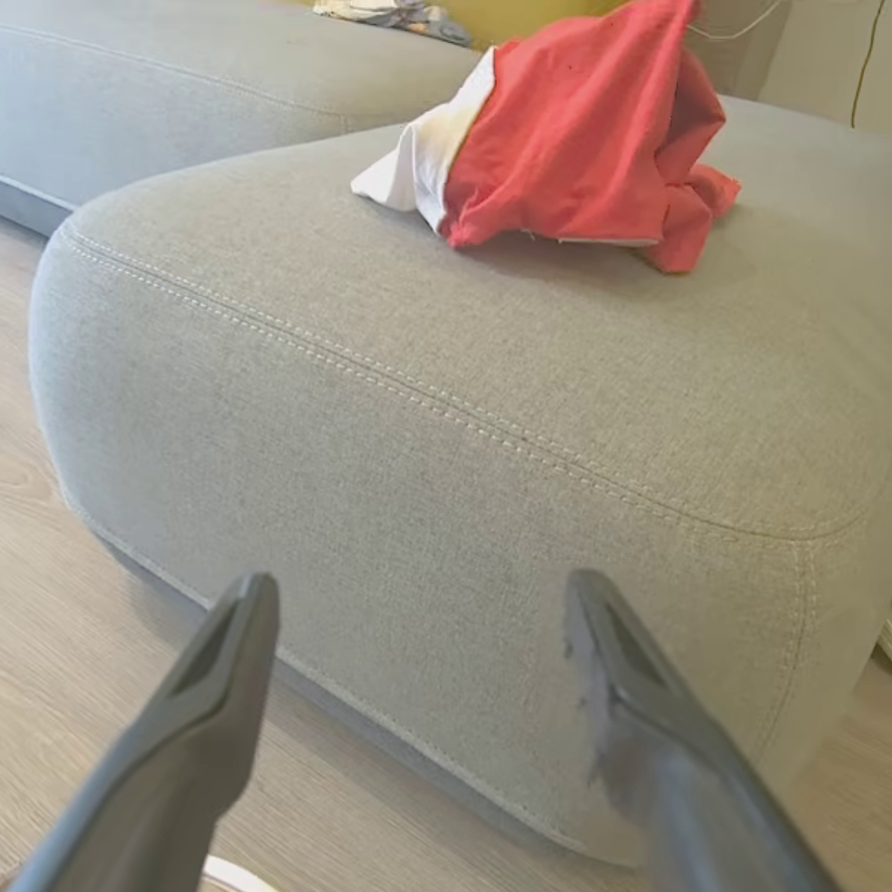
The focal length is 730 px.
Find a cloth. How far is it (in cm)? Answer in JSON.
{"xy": [556, 153], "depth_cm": 37.2}
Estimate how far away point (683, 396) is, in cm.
35.1
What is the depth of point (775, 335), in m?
0.40
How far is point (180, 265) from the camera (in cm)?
43.0
